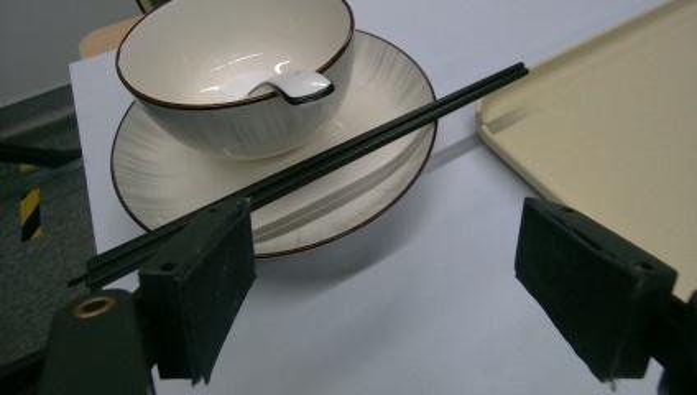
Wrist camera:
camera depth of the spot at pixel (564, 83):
240 millimetres.
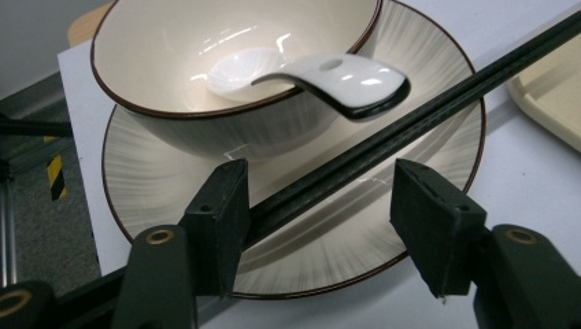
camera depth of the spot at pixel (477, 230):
66 millimetres.
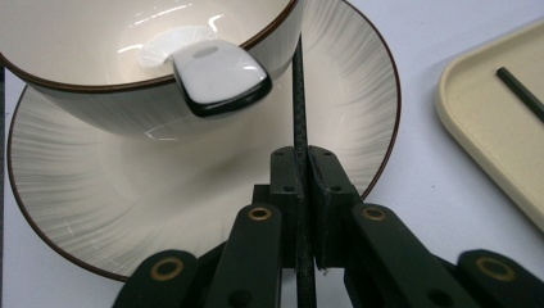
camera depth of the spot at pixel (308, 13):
166 millimetres.
